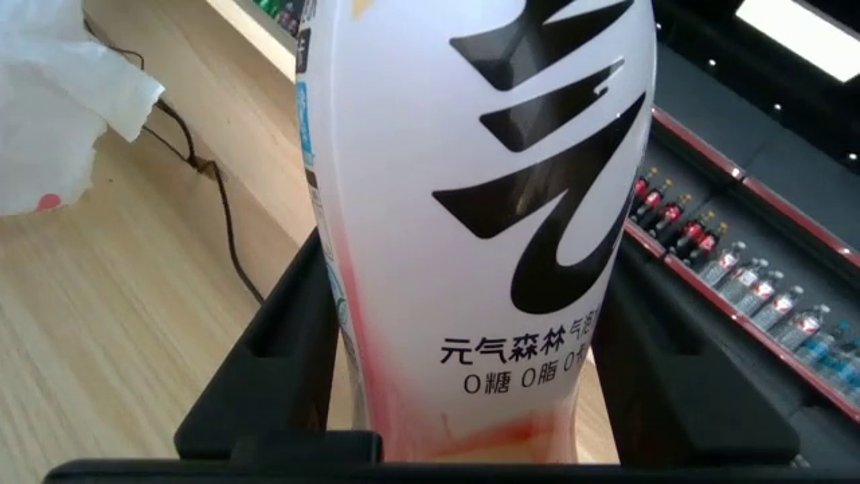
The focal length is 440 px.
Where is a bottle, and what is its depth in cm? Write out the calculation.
Pixel: (718, 268)
Edges: (704, 281), (743, 242)
Span in the image = sqrt((743 - 704)**2 + (281 - 242)**2) = 55 px
Physical span ~ 20.9 cm
Distance from the camera = focal length * physical span / span in the image = 440 * 20.9 / 55 = 167.2 cm
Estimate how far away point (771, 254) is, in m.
1.581
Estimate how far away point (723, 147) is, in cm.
169.2
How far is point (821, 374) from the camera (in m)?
1.456
